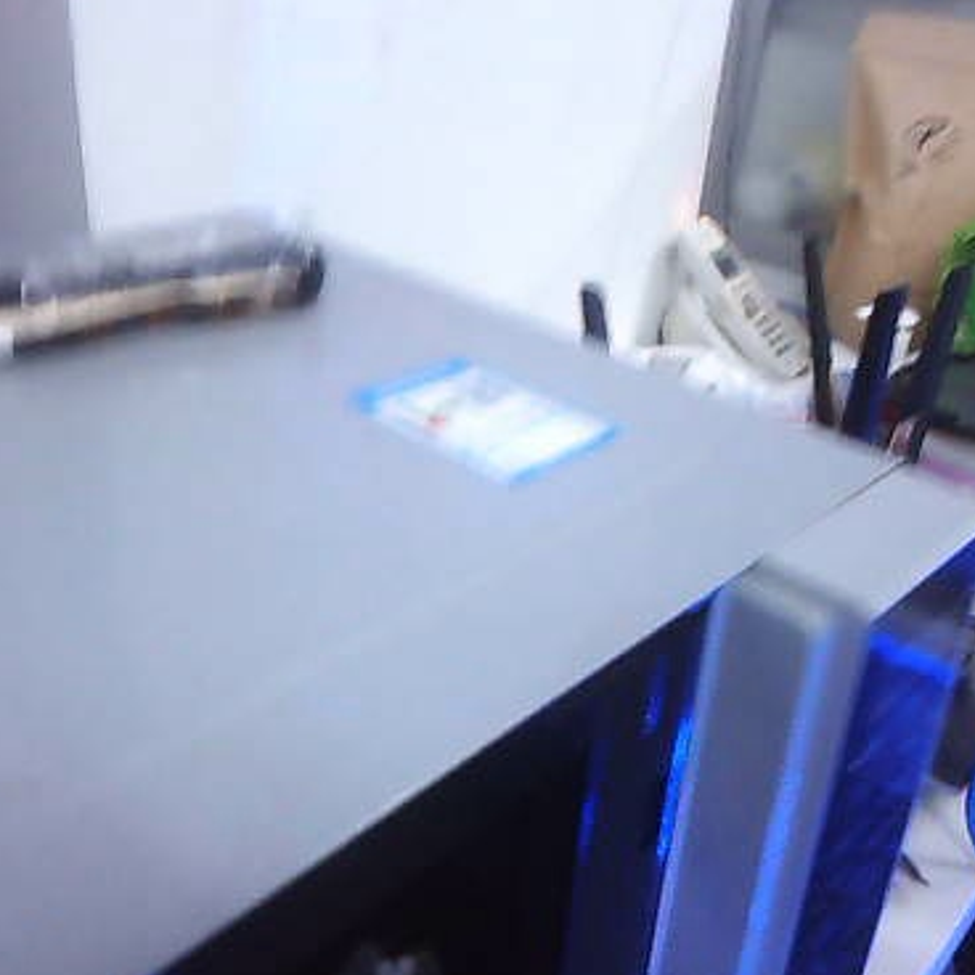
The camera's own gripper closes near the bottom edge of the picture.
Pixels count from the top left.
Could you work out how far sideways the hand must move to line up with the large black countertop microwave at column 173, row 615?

The lateral offset of the large black countertop microwave at column 173, row 615 from the gripper fingertips is 6.0 centimeters left.

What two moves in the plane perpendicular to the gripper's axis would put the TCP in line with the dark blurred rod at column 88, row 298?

To center the dark blurred rod at column 88, row 298 on the tool axis, the gripper moves 11.9 centimeters left and 4.5 centimeters down.

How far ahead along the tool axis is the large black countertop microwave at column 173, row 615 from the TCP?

Along the gripper's pointing direction, the large black countertop microwave at column 173, row 615 lies ahead of the fingertips by 13.3 centimeters.

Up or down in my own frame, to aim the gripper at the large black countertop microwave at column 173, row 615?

In the gripper's own frame, the vertical direction toward the large black countertop microwave at column 173, row 615 is down.

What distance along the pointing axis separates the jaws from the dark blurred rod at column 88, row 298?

Depth-wise, along the approach, the dark blurred rod at column 88, row 298 lies in front of the fingers by 27.6 centimeters.

